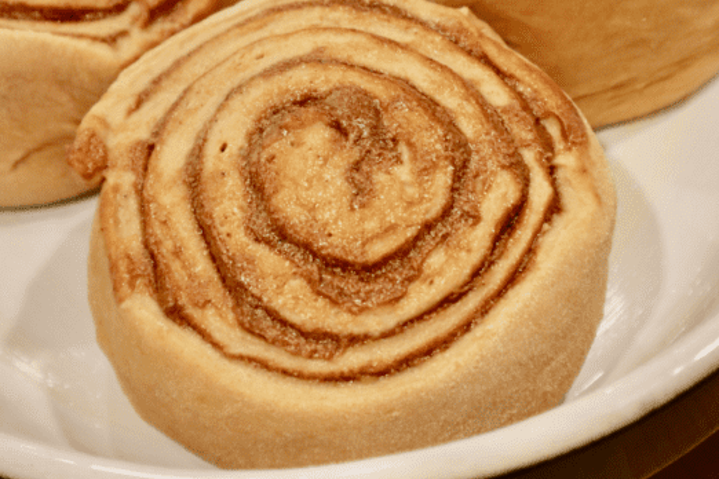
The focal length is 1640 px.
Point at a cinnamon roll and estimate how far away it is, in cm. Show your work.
Pixel: (340, 229)
Edges: (92, 229), (609, 229)
Apparent size = 609 − 92 = 517 px
Physical size ≈ 7.2 cm
Distance = focal length × physical size / apparent size = 1640 × 7.2 / 517 = 22.8 cm
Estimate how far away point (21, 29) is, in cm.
25.1
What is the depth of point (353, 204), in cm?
22.9
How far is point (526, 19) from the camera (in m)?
0.256
